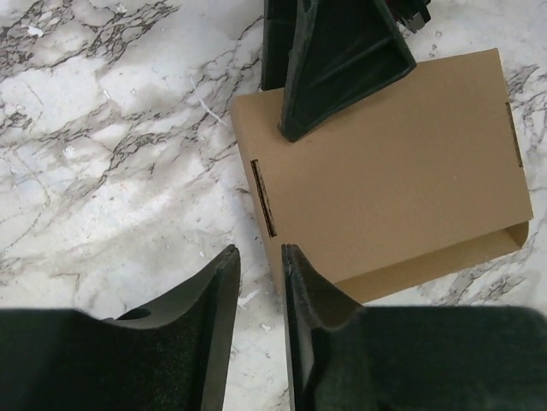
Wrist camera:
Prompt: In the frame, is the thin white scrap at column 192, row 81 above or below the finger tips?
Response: above

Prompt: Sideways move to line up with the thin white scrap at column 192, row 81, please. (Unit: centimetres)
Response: left by 5.0 cm

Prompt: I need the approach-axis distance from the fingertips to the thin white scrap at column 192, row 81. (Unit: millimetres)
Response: 137 mm

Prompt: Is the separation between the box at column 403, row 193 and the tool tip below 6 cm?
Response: nope

